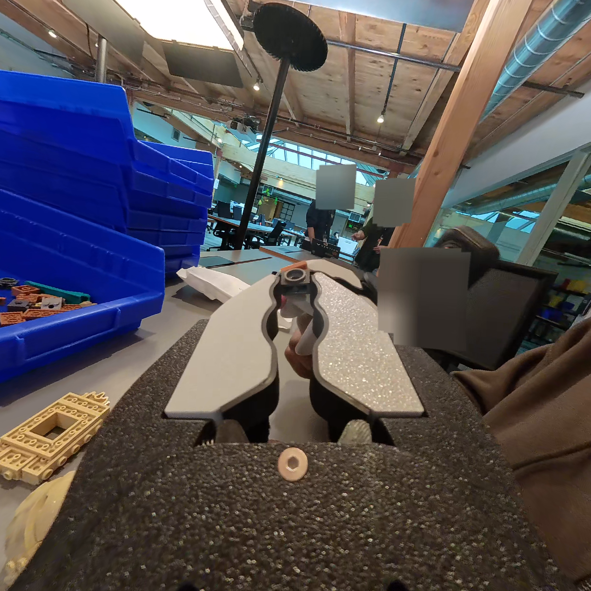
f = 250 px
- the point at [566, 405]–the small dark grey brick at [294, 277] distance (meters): 0.27
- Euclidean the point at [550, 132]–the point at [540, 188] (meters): 0.92
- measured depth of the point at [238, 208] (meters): 4.95
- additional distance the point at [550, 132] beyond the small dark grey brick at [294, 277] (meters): 2.53
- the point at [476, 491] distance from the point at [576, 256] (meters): 5.52
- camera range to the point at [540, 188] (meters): 3.35
